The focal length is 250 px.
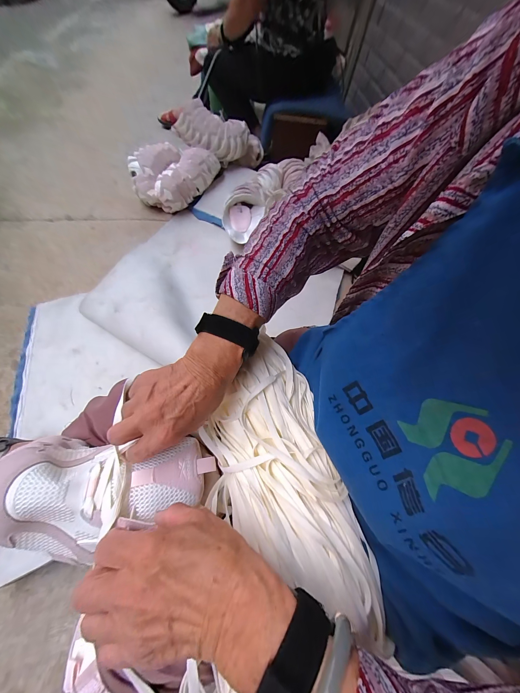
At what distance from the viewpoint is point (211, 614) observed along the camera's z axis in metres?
0.152

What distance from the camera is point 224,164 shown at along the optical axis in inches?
50.94

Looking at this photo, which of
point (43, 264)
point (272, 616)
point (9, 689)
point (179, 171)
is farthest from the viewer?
point (179, 171)

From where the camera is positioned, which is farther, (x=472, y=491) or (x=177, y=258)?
(x=177, y=258)

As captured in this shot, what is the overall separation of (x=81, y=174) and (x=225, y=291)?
1.492 m

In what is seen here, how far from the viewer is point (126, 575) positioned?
0.538 ft

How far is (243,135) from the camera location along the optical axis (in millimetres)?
1248

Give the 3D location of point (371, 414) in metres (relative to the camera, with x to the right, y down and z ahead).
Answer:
(0.103, 0.062, 0.228)

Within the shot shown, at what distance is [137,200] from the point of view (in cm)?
115.6

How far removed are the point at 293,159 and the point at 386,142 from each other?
108.9 centimetres

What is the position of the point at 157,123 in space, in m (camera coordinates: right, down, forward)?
(-0.726, -1.574, 1.750)

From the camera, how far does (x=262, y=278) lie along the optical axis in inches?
9.83

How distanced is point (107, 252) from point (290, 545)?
117.4 centimetres

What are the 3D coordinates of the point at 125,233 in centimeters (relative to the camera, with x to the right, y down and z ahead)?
(-57.9, -48.4, 106.5)

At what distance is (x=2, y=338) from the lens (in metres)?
0.782

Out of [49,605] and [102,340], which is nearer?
[49,605]

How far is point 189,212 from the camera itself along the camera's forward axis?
46.15 inches

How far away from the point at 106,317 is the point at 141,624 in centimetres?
78.5

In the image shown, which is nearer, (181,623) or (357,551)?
(181,623)

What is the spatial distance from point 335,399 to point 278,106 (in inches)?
58.62

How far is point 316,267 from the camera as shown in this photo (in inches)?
12.13

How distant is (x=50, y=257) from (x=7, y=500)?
3.515 feet

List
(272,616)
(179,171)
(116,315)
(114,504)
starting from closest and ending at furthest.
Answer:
(272,616) → (114,504) → (116,315) → (179,171)
